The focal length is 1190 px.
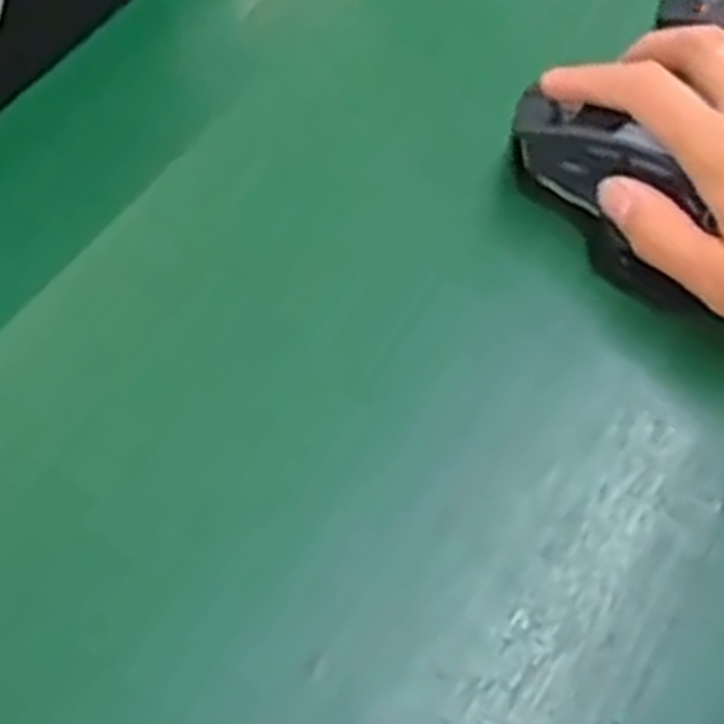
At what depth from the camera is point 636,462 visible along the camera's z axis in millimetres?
397

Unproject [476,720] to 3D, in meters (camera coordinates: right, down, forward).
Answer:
(0.033, 0.104, 0.349)

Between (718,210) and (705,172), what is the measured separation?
0.044 ft

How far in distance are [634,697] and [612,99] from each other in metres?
0.204

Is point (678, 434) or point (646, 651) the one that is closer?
point (646, 651)

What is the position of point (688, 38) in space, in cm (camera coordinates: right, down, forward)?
(11.9, -11.8, 42.7)

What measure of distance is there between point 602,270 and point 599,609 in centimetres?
13.6

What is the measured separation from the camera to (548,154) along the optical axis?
43.5 centimetres

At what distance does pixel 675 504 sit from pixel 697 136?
0.124m

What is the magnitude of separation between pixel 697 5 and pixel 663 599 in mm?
257

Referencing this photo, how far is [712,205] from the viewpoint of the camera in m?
0.398

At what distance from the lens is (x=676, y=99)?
403 mm

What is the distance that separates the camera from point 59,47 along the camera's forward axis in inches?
18.87

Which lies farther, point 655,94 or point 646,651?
point 655,94

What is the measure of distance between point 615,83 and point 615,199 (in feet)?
0.135

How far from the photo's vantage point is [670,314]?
1.440 feet

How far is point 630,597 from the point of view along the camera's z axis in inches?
14.59

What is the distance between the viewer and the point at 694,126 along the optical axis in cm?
39.9

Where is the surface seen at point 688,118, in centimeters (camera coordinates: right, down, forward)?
(11.1, -8.3, 40.0)

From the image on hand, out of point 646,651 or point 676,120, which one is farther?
point 676,120

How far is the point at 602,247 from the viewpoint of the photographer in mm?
446
